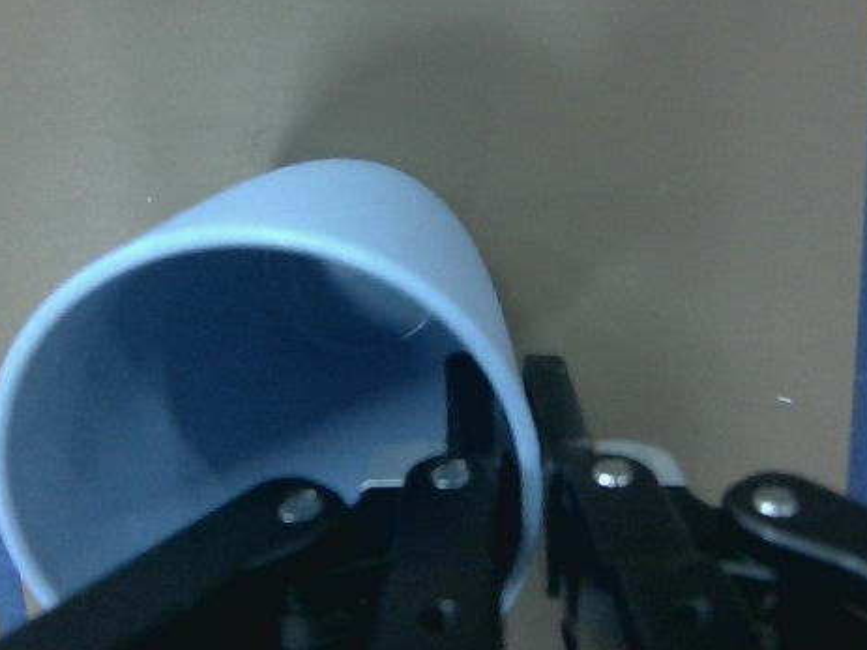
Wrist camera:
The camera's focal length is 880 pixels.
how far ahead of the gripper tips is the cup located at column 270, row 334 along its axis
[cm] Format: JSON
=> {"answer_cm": 5.8}
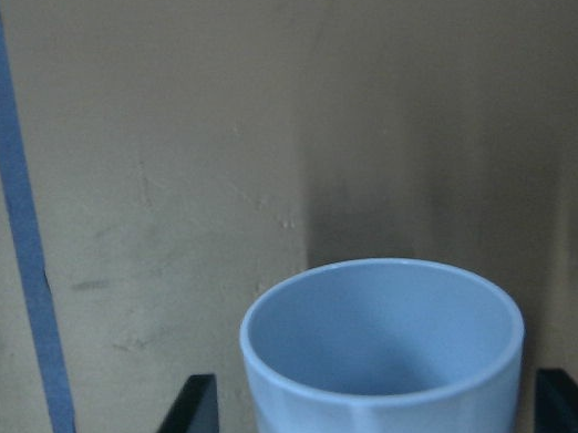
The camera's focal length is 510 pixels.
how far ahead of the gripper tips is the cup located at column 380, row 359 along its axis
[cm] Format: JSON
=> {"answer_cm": 2.4}
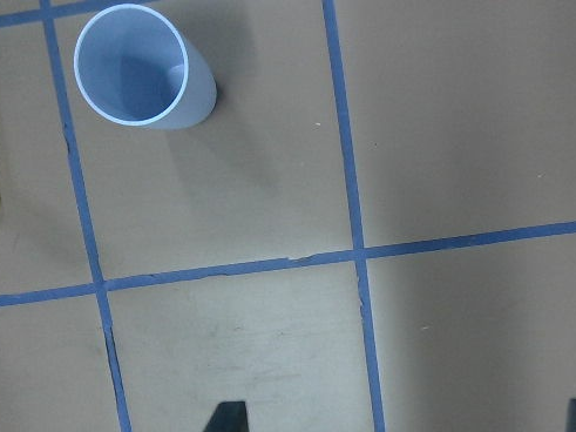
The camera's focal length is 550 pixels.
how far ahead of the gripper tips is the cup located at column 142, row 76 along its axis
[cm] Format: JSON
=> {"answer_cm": 31.8}
